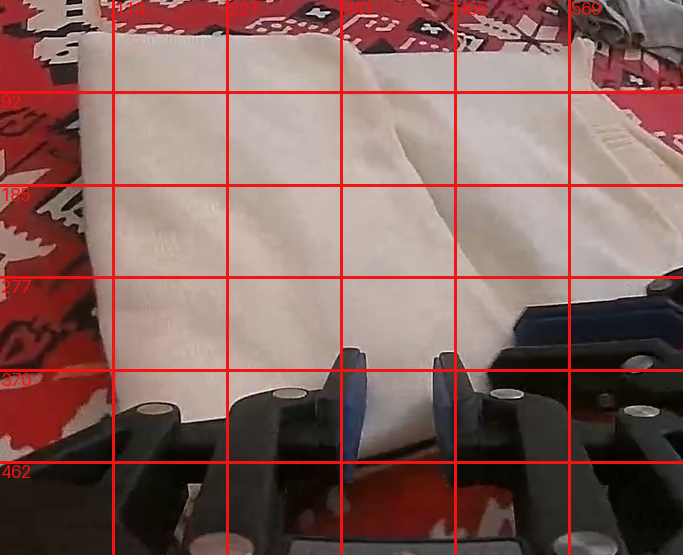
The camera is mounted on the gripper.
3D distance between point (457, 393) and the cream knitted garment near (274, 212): 10.5 cm.
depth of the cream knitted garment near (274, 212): 20.3 cm.
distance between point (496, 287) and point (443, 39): 22.1 cm.
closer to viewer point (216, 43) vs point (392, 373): Point (392, 373).
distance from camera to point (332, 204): 21.4 cm.
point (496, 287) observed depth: 21.9 cm.
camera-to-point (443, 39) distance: 37.4 cm.
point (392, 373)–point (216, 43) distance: 16.7 cm.
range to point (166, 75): 23.2 cm.
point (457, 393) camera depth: 11.9 cm.
